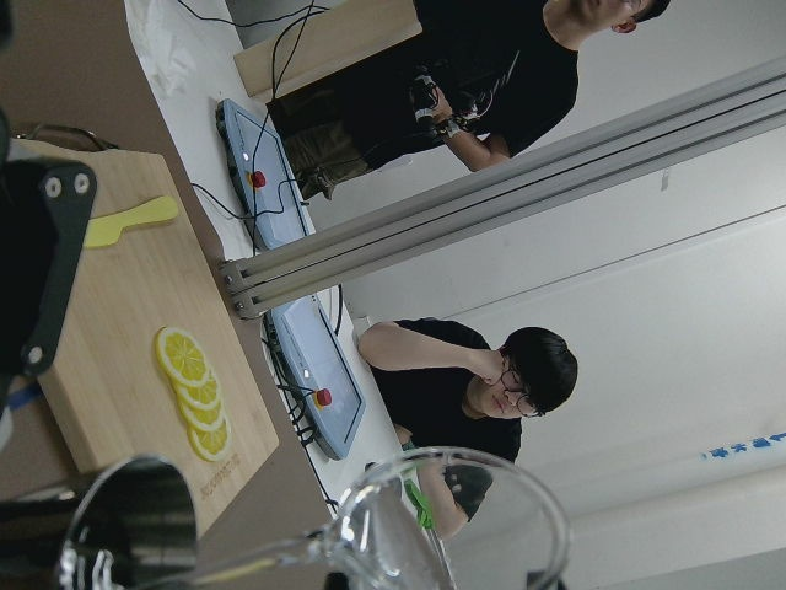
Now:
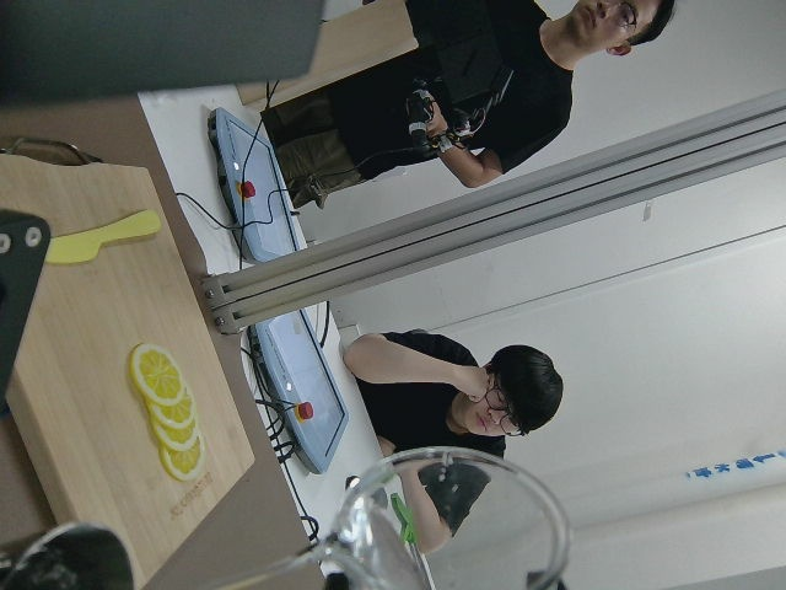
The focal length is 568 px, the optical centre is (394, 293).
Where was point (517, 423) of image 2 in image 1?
[534, 404]
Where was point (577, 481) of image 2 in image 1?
[593, 465]
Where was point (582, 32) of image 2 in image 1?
[586, 10]
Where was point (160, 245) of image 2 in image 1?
[178, 230]
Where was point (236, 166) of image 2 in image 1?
[245, 157]
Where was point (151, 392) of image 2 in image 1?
[178, 374]
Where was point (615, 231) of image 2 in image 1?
[624, 213]
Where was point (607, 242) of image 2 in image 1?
[616, 225]
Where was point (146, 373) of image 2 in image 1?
[172, 355]
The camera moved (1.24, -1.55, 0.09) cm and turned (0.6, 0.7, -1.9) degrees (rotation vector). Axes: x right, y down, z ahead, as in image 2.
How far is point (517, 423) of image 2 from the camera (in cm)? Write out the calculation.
Same point in image 1: (534, 404)
Lens distortion: small
Without the rotation = (534, 404) rotated by (-0.6, -0.7, 1.9) degrees = (523, 414)
Disparity in y = 414 − 423 = -9 px, too small to triangulate
Depth by eye ≈ 133.4 cm
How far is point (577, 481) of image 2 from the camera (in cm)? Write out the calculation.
Same point in image 1: (593, 465)
Lens distortion: small
Without the rotation = (593, 465) rotated by (-0.6, -0.7, 1.9) degrees = (580, 477)
Disparity in y = 477 − 481 = -4 px, too small to triangulate
Depth by eye ≈ 265.5 cm
